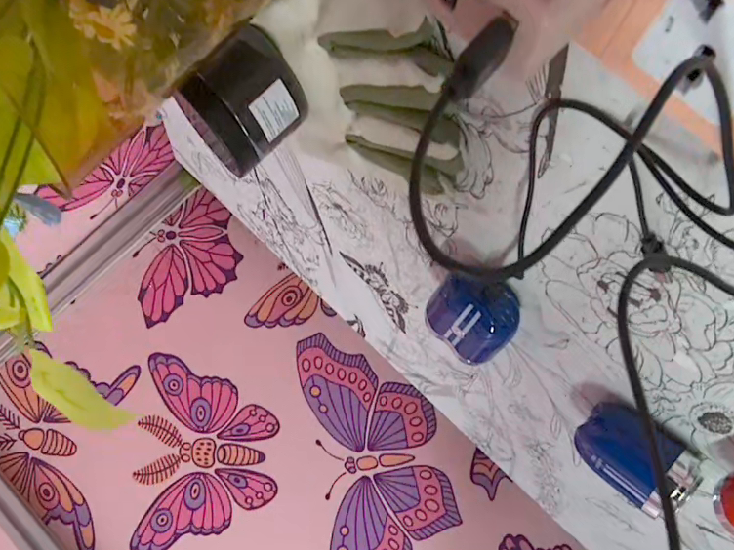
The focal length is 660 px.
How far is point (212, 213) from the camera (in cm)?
85.7
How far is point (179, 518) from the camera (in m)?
0.742
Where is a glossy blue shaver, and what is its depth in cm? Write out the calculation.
Position in the image: (471, 319)
Edges: (443, 282), (507, 345)
Size in the image = √((507 - 443)² + (345 - 282)²) = 90 px
Real size ≈ 5.5 cm
Distance = focal length · real size / size in the image = 660 · 5.5 / 90 = 40.3 cm
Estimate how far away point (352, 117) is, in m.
0.393
